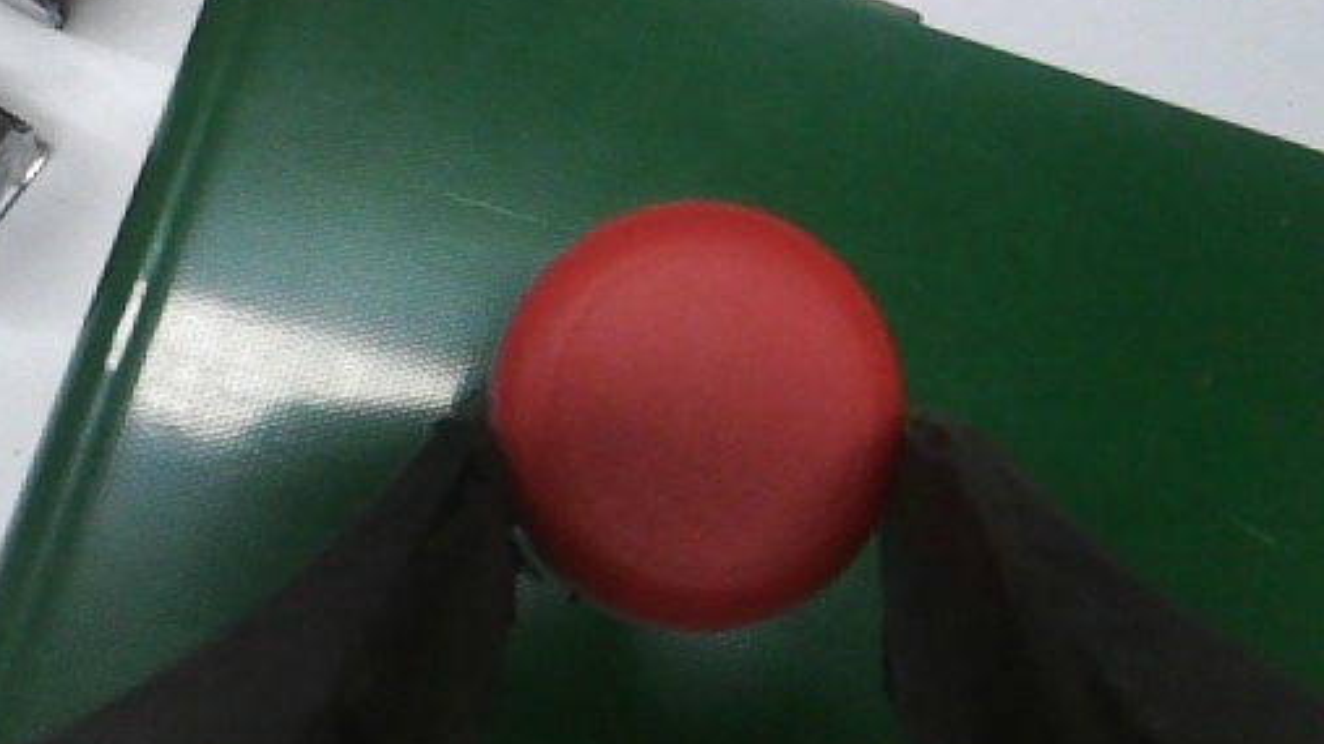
Prompt: would the red button at pixel <695, 385> be more than 9 cm across
Reply YES or NO.
Response: NO.

Prompt: Tell me the distance from the camera to the red button at pixel <695, 385>. Give it in centimeters.
Response: 12.4 cm.

